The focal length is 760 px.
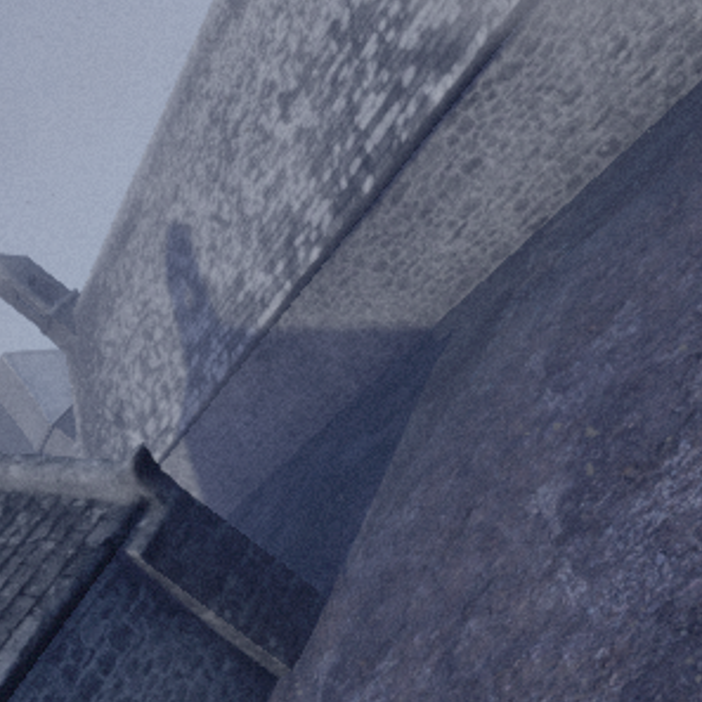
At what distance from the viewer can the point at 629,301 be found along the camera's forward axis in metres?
9.08

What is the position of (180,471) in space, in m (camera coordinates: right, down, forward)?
(-5.47, 3.88, 23.52)

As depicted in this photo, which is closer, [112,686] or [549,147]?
[112,686]

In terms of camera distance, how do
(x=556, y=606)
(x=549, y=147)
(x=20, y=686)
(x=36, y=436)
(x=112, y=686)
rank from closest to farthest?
(x=556, y=606)
(x=20, y=686)
(x=112, y=686)
(x=549, y=147)
(x=36, y=436)

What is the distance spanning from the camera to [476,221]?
52.0 feet

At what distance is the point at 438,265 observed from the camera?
1661 cm

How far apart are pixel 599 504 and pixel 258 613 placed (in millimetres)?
4802

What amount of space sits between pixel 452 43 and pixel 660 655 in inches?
484

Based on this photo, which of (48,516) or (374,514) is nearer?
(48,516)

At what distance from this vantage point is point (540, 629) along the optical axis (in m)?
5.61

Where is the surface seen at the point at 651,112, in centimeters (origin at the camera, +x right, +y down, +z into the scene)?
(470, -360, 1391)

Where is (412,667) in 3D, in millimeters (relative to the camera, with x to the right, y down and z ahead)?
(579, 2942, 6695)

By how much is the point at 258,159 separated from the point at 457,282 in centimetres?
624

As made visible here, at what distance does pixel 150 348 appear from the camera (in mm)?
24235

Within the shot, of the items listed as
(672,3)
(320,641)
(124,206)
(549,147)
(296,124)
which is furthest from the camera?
(124,206)

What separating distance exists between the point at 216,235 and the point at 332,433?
650 cm

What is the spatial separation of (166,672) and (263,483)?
13721 mm

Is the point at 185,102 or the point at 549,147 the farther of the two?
the point at 185,102

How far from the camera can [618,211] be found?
1202 cm

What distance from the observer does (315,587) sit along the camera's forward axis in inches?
426

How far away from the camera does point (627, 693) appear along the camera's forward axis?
442 centimetres

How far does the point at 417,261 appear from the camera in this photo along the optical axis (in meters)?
16.7

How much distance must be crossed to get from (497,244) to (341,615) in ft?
29.8
